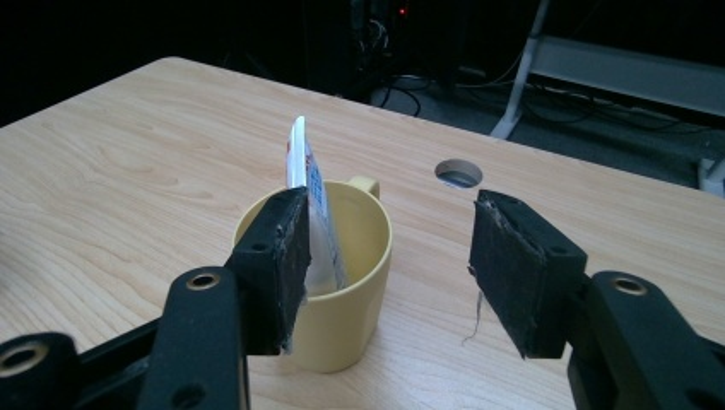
Taking the spot at pixel <631, 267> as the reference, how far behind it is the spot at pixel <390, 38> in depth? (Unit: m) Answer: 1.52 meters
Taking the spot at pixel <438, 267> as the reference, how far behind it is the spot at pixel <361, 23> in depth? (Unit: m) Answer: 1.37 meters
What's the z-distance of the spot at pixel <332, 17> from the camera? (Unit: m) Answer: 1.47 meters
Roughly how far is the spot at pixel <520, 123> from the spot at pixel <631, 267> in the actual scene? (Unit: m) Answer: 1.51 meters
Depth of the spot at pixel <520, 123> from the viewer? (Unit: m) Answer: 1.67 meters
How far off is the spot at pixel <332, 17> from the spot at pixel <438, 267>? (Unit: m) Answer: 1.42 meters
Estimate the camera's range to the spot at pixel <335, 363>. (Unit: m) Answer: 0.23 meters
